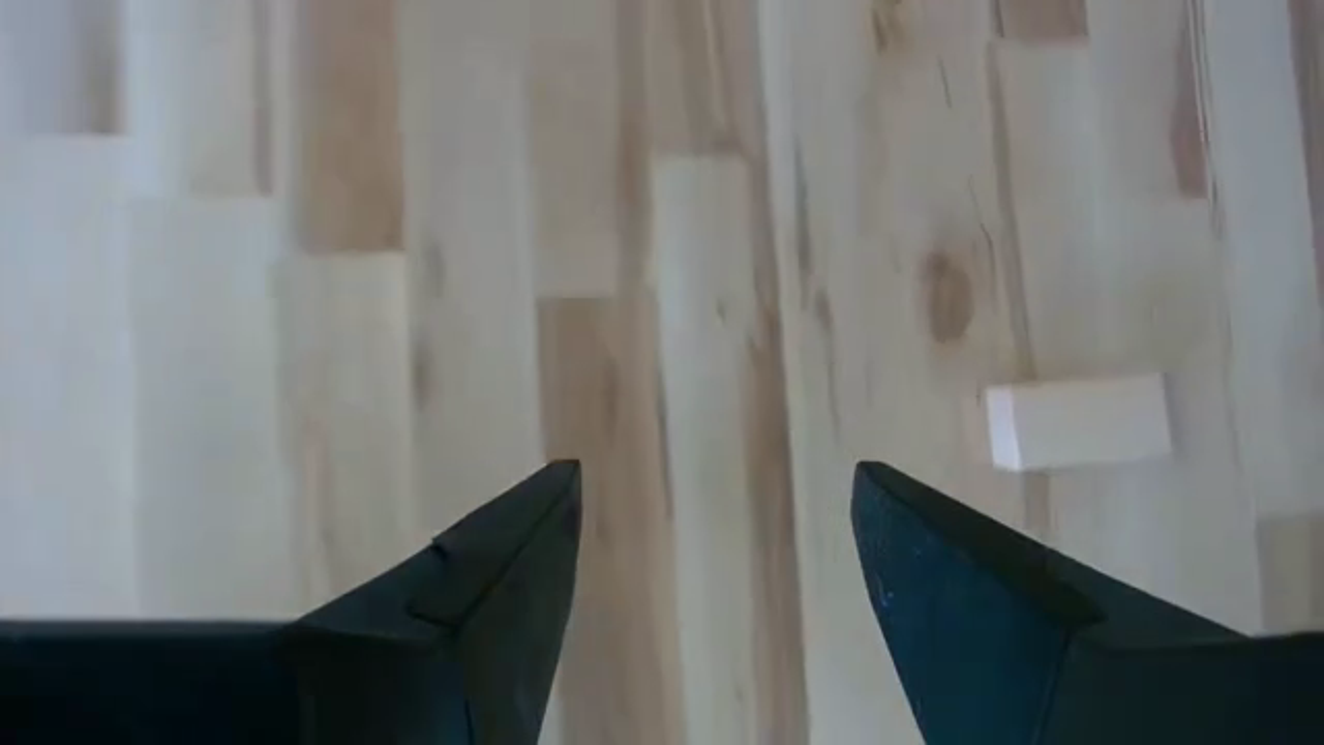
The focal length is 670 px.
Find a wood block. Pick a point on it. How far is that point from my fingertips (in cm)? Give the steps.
Where the fingertips would meet: pixel (728, 496), depth ≈ 11.0 cm
Wood block: pixel (1076, 421), depth ≈ 23.9 cm
Forward = object depth - fingertip depth = 23.9 - 11.0 = 12.9 cm
Right of the fingertips ≈ 13.8 cm
Down from the fingertips ≈ -0.4 cm
Straight-line distance = sqrt(forward^2 + right^2 + down^2) = sqrt(12.9^2 + 13.8^2 + (-0.4)^2) = 18.9 cm
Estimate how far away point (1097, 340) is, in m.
0.257
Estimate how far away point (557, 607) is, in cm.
8.9
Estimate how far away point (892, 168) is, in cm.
25.3
